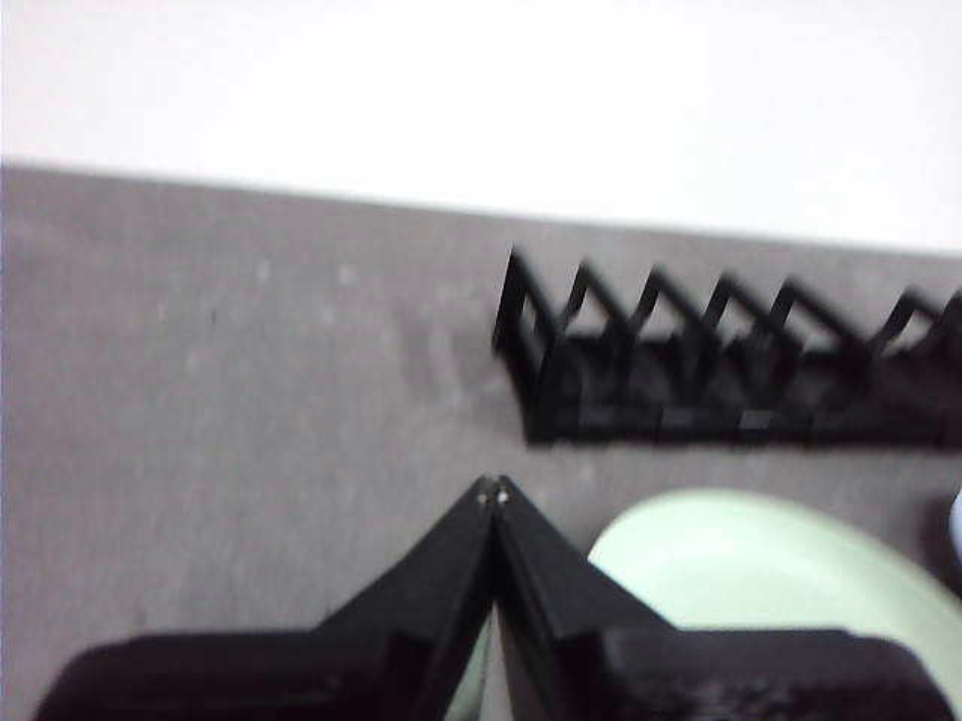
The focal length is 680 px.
How far does the arm still need to advance before the fingertips are even with the green plate at pixel 750,586?
A) 16.3 centimetres
B) 28.5 centimetres
=> A
What's the horizontal offset of the green plate at pixel 750,586 from the tool tip in this view?
A) left 12.7 centimetres
B) right 12.7 centimetres
=> B
How should the TCP move vertically in its camera image, up or down, to point straight at the green plate at pixel 750,586?
A) up
B) down
=> B
